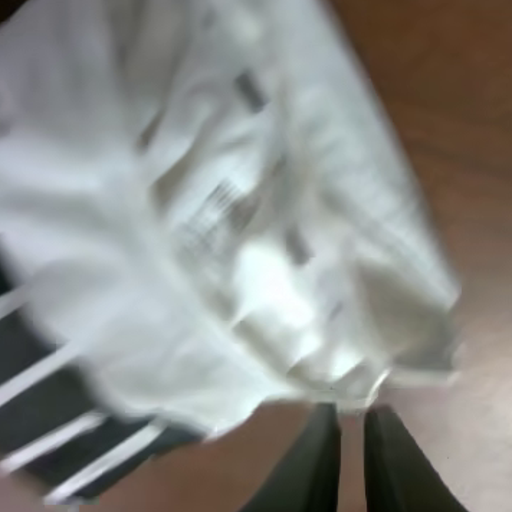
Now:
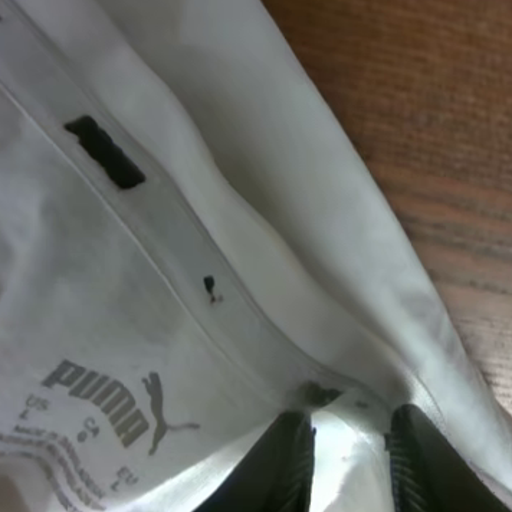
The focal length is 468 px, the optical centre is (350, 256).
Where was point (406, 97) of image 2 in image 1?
[405, 56]
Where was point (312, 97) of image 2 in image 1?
[350, 53]
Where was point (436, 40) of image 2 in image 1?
[424, 23]
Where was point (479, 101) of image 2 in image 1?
[449, 60]
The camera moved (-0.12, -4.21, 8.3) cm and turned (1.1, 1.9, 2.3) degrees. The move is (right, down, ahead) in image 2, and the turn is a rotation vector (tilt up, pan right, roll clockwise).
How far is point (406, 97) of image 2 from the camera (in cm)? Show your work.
In image 1: (405, 56)
Lens distortion: small
With the camera's turn undone = (405, 56) rotated by (-1.1, -1.9, -2.3) degrees = (381, 65)
Shift in y = 65 − 97 = -32 px
Pixels from centre = 65 − 256 = -191 px
Depth = (focal length × move down − pixels from centre × move ahead) / shift = (468 × (-4.21) − (-191) × 8.3) / (-32) = (-1970.28 − (-1585.3)) / (-32) = -384.98 / (-32) = 12.0 cm
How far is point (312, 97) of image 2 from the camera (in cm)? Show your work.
In image 1: (350, 53)
Lens distortion: small
With the camera's turn undone = (350, 53) rotated by (-1.1, -1.9, -2.3) degrees = (327, 64)
Shift in y = 64 − 97 = -33 px
Pixels from centre = 64 − 256 = -192 px
Depth = (focal length × move down − pixels from centre × move ahead) / shift = (468 × (-4.21) − (-192) × 8.3) / (-33) = (-1970.28 − (-1593.6)) / (-33) = -376.68 / (-33) = 11.4 cm
